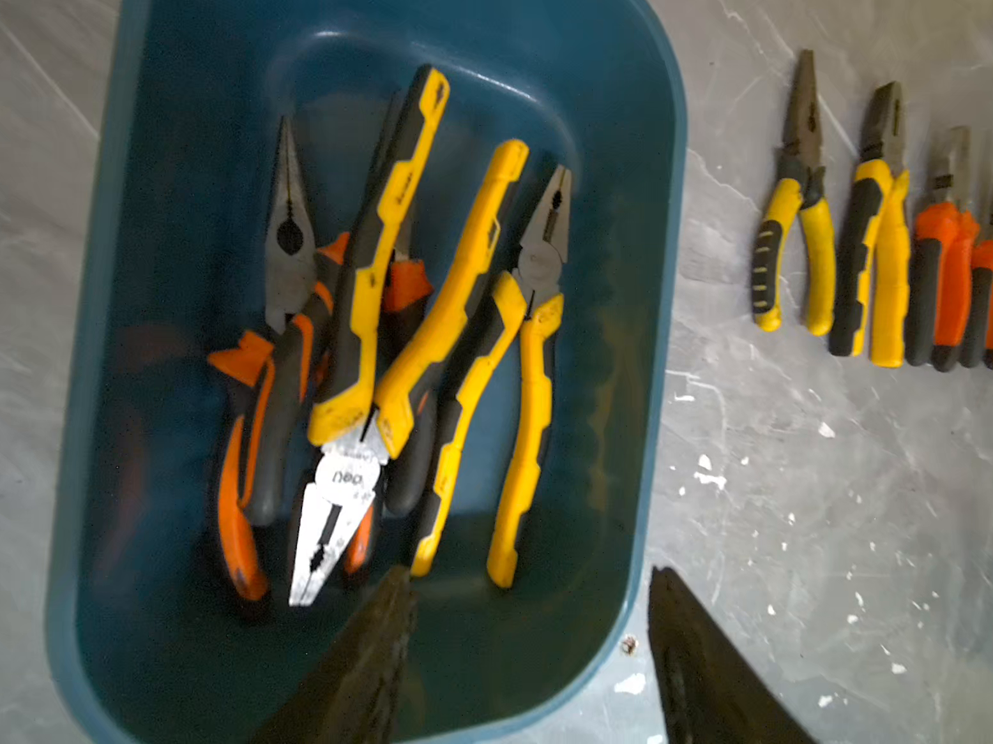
fingers to the storage box at [665, 310] forward along the gripper's pointing direction (millimeters): 83
the storage box at [665, 310] in-plane end effector correction (millimeters; count right and up as positive): +51, +29
